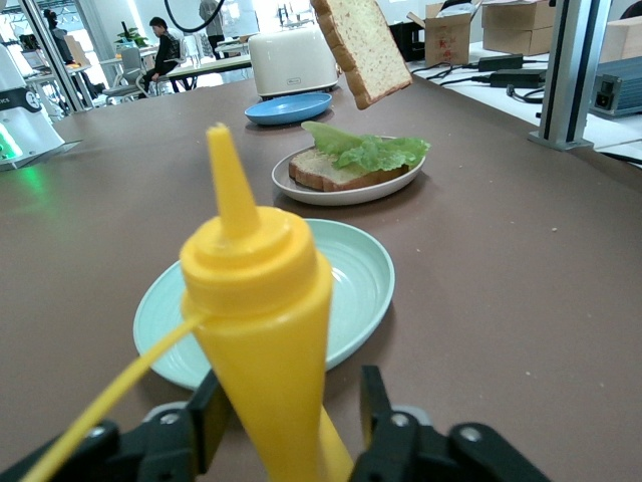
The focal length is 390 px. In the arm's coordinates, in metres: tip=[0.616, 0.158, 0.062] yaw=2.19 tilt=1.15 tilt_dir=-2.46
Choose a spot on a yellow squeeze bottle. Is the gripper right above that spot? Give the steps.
Yellow squeeze bottle: at (257, 276)
Spot straight below the gripper: (323, 468)
Gap right in the image ≈ 0.008 m, after correcting for the viewing angle (in raw pixels, the point is left of the landing spot)
Gap up in the image ≈ -0.035 m, after correcting for the viewing angle (in raw pixels, the point is above the landing spot)
Image right, in the arm's axes = (cos(yaw), sin(yaw)) = (cos(2.19), sin(2.19)) = (-0.580, 0.814)
Image up, in the arm's axes = (-sin(yaw), cos(yaw)) = (-0.814, -0.580)
Move = gap right × image right + gap up × image up = 0.008 × (-0.580, 0.814) + (-0.035) × (-0.814, -0.580) = (0.024, 0.027) m
New position = tip + move = (0.616, 0.158) + (0.024, 0.027) = (0.640, 0.185) m
Length of the move = √(0.024² + 0.027²) = 0.036 m
Lined up (within 0.02 m)? 0.036 ≥ 0.02, so no
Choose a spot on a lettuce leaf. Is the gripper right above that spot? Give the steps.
Lettuce leaf: at (373, 153)
Spot straight below the gripper: (323, 468)
Gap right in the image ≈ 0.073 m
Gap up in the image ≈ 0.346 m
Image right, in the arm's axes = (cos(yaw), sin(yaw)) = (cos(2.19), sin(2.19)) = (-0.580, 0.814)
Image up, in the arm's axes = (-sin(yaw), cos(yaw)) = (-0.814, -0.580)
Move = gap right × image right + gap up × image up = 0.073 × (-0.580, 0.814) + 0.346 × (-0.814, -0.580) = (-0.324, -0.141) m
New position = tip + move = (0.616, 0.158) + (-0.324, -0.141) = (0.292, 0.017) m
Length of the move = √((-0.324)² + (-0.141)²) = 0.353 m
Lined up (within 0.02 m)? 0.353 ≥ 0.02, so no
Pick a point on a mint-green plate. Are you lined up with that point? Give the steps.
Mint-green plate: at (362, 263)
Spot straight below the gripper: (323, 468)
Gap right in the image ≈ 0.037 m
Gap up in the image ≈ 0.161 m
Image right, in the arm's axes = (cos(yaw), sin(yaw)) = (cos(2.19), sin(2.19)) = (-0.580, 0.814)
Image up, in the arm's axes = (-sin(yaw), cos(yaw)) = (-0.814, -0.580)
Move = gap right × image right + gap up × image up = 0.037 × (-0.580, 0.814) + 0.161 × (-0.814, -0.580) = (-0.153, -0.063) m
New position = tip + move = (0.616, 0.158) + (-0.153, -0.063) = (0.463, 0.095) m
Length of the move = √((-0.153)² + (-0.063)²) = 0.165 m
Lined up (within 0.02 m)? 0.165 ≥ 0.02, so no
